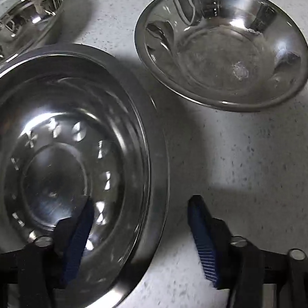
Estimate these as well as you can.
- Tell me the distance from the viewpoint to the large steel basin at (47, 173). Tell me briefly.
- Maybe 5.6 inches.
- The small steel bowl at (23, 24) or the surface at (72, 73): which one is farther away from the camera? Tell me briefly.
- Farther: the small steel bowl at (23, 24)
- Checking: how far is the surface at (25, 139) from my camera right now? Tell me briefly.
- Estimated at 5.8 inches.
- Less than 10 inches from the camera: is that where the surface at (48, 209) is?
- Yep.
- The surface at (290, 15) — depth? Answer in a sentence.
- Its depth is about 5.9 inches.
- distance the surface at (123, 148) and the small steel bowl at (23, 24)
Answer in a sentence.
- My estimate is 8.2 inches.
